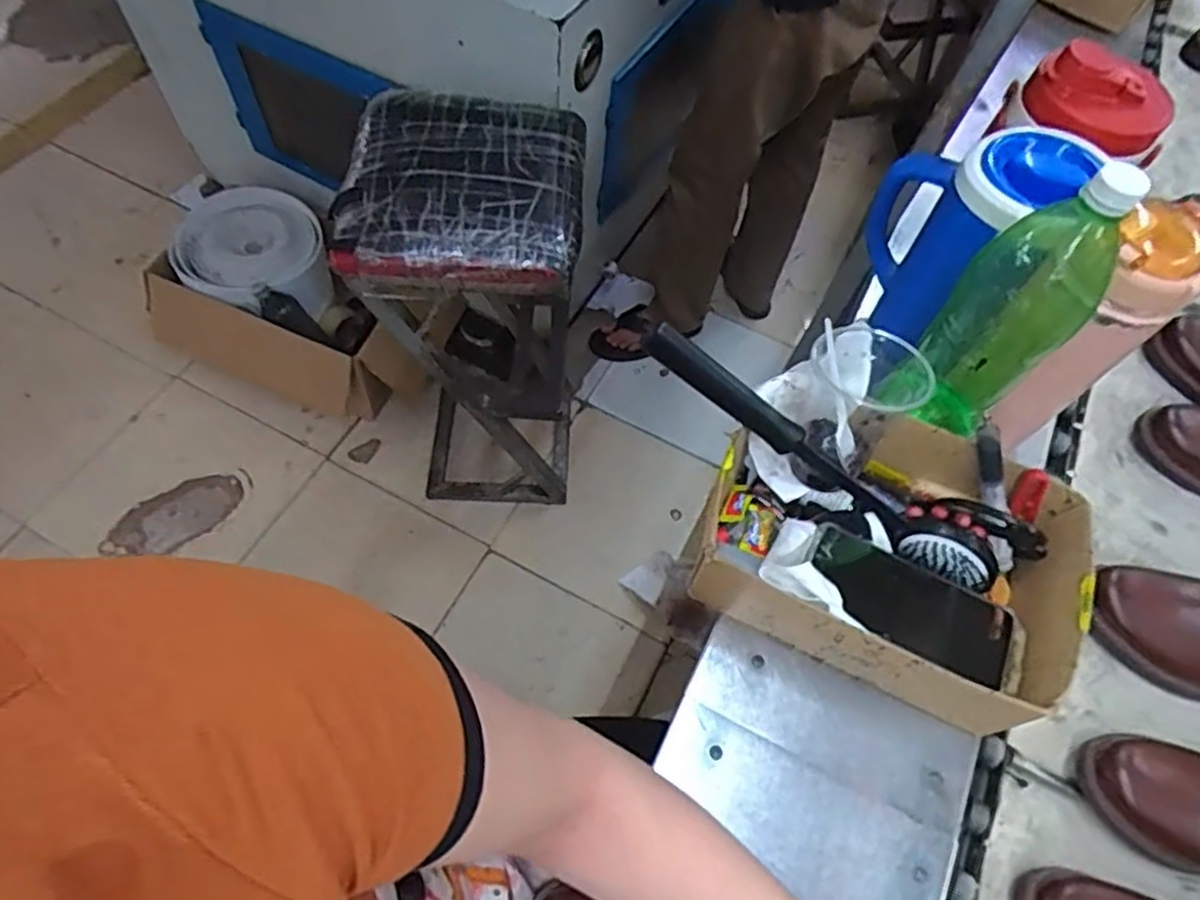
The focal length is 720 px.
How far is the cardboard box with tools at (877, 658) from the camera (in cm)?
60.8
